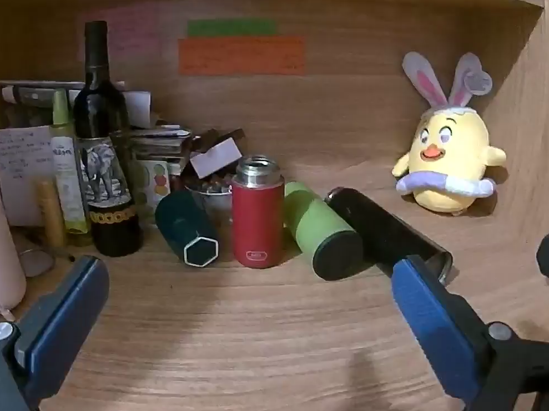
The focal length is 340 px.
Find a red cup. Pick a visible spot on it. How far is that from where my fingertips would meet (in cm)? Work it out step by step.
Where the fingertips would meet: pixel (250, 251), depth ≈ 13.1 cm
Red cup: pixel (257, 214), depth ≈ 37.5 cm
Ahead = object depth - fingertip depth = 37.5 - 13.1 = 24.4 cm
Right of the fingertips ≈ 0.7 cm
Down from the fingertips ≈ 2.3 cm
Straight-line distance = sqrt(ahead^2 + right^2 + down^2) = sqrt(24.4^2 + 0.7^2 + 2.3^2) = 24.5 cm
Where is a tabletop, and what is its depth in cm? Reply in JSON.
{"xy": [251, 402], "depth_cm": 21.8}
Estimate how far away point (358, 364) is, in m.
0.250
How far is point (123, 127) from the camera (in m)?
0.386
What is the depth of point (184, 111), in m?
0.557
